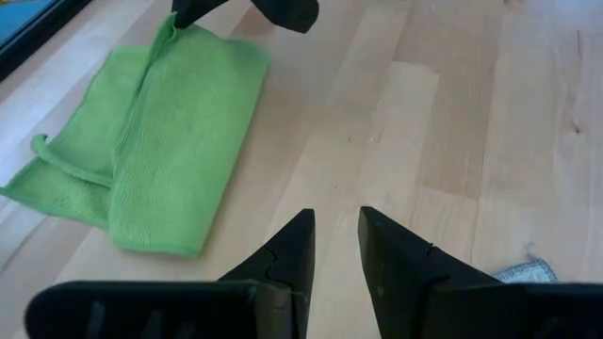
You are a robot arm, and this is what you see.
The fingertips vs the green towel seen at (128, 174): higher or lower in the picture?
The fingertips are lower in the picture.
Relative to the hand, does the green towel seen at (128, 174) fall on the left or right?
Confirmed: left.
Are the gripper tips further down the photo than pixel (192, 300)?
No.
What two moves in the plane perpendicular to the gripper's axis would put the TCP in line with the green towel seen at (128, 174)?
Go 6.2 in to the left and 1.3 in down.
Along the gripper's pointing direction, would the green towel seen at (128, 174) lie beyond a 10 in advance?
no
